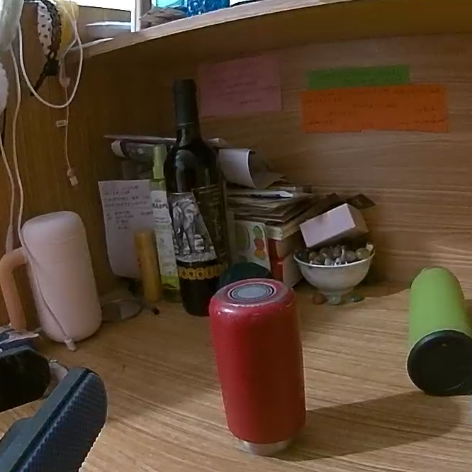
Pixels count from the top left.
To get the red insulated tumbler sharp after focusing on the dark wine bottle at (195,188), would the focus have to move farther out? No.
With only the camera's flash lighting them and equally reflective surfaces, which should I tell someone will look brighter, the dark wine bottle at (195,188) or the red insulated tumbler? The red insulated tumbler.
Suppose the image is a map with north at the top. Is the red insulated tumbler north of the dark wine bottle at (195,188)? No.
